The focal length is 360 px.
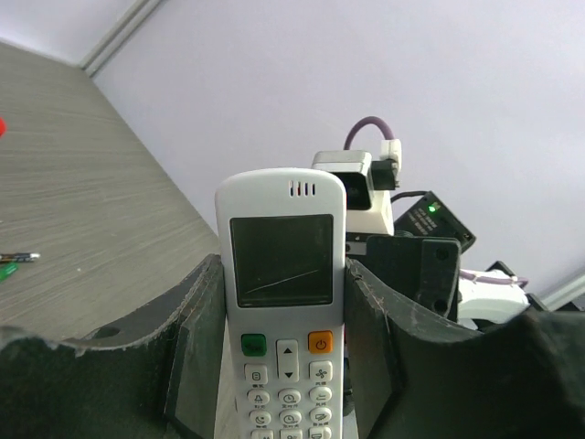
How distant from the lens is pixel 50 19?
642mm

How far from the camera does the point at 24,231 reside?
1.263ft

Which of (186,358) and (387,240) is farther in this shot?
(387,240)

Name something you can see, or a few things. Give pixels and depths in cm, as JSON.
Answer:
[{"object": "slim white plastic remote control", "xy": [283, 302], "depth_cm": 13.1}]

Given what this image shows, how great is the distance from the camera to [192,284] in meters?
0.111

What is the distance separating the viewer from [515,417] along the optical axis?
0.038 meters

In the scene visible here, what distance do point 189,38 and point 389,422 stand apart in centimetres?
83.9

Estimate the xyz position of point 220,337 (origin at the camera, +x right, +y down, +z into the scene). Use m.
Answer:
(-0.024, 0.039, 0.120)

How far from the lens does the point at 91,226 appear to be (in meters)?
0.478

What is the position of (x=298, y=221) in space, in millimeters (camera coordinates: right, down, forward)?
(2, 0, 125)

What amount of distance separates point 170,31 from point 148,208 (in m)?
0.404

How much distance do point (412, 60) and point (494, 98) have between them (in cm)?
17.6

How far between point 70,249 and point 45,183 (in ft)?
0.343

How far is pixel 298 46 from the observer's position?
0.729 metres

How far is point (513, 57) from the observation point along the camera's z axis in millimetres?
684

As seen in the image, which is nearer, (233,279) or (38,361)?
(38,361)

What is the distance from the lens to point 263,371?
0.140 m

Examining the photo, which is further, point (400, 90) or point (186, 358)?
point (400, 90)
